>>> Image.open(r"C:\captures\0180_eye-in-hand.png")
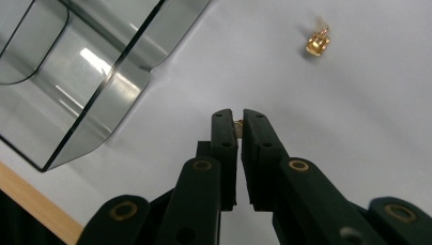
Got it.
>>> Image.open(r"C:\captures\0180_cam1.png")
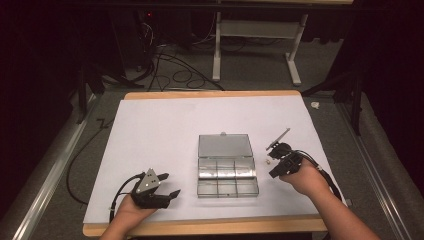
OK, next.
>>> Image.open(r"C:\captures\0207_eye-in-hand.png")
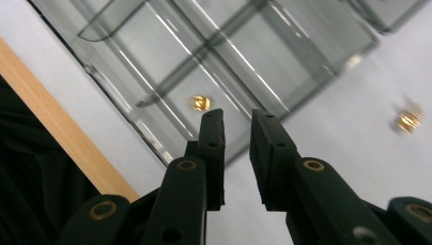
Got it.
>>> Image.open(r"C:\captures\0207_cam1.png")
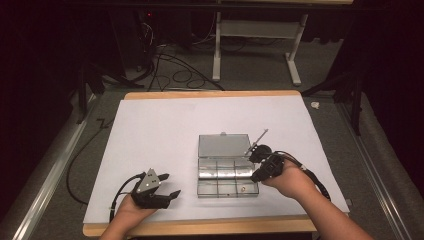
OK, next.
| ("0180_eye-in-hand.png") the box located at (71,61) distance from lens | 138 mm |
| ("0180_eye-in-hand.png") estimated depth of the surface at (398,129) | 127 mm |
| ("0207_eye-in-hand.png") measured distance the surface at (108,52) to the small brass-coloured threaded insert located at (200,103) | 75 mm |
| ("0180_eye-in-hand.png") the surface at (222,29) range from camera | 128 mm |
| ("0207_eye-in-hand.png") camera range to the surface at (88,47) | 164 mm |
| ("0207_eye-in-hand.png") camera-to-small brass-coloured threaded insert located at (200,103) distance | 162 mm |
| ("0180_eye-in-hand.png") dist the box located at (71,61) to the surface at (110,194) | 85 mm |
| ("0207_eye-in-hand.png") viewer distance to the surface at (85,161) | 196 mm |
